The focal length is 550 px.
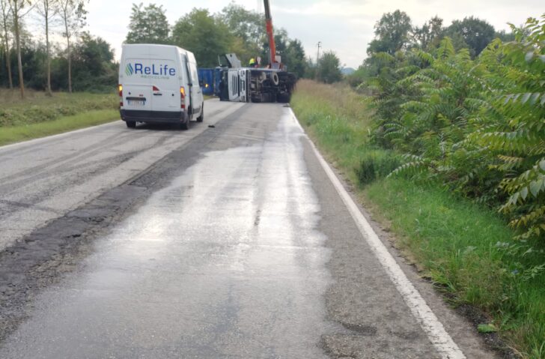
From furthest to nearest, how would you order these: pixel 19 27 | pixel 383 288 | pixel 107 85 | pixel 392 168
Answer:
pixel 107 85 > pixel 19 27 > pixel 392 168 > pixel 383 288

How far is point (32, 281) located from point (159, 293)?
109 centimetres

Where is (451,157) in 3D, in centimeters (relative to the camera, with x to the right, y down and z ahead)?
(263, -32, 812)

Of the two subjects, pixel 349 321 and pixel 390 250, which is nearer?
pixel 349 321

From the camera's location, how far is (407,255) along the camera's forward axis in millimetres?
5875

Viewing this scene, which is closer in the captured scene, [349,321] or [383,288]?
[349,321]

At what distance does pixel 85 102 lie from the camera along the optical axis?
2994 centimetres

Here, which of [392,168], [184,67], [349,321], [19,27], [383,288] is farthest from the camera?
[19,27]

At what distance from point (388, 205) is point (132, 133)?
438 inches

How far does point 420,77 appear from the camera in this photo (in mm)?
10750

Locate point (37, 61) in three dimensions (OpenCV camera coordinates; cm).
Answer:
(-2419, -1212, 5681)

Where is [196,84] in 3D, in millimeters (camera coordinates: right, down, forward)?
(-2744, -3434, 19906)

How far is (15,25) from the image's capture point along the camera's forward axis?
111 ft

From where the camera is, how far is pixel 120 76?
17.2 meters

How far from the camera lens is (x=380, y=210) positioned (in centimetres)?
788

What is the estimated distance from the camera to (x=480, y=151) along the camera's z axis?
6.73m

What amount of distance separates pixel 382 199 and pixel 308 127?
1385 cm

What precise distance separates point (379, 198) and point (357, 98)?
5802 mm

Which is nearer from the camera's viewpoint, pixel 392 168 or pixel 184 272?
pixel 184 272

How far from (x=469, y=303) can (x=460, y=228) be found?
6.35 ft

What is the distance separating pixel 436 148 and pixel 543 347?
5640 millimetres

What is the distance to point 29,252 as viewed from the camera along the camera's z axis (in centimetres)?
536

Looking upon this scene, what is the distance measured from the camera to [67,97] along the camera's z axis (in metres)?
47.5
